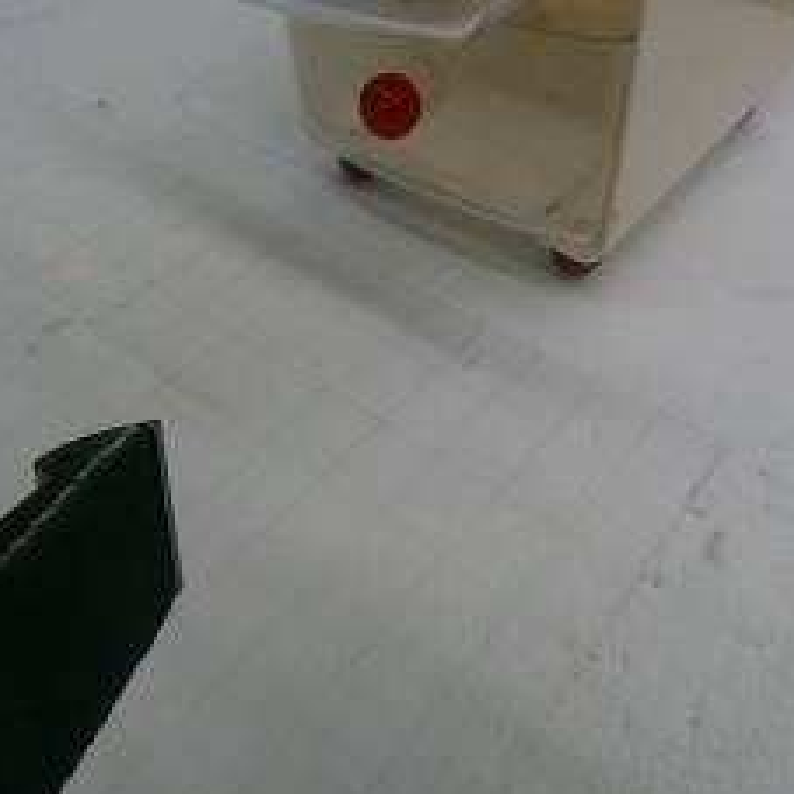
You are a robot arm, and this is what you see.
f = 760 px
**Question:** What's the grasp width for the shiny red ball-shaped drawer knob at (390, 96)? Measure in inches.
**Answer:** 0.6 inches

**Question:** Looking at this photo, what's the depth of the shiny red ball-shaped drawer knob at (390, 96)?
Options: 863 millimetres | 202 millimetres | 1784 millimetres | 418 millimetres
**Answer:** 202 millimetres

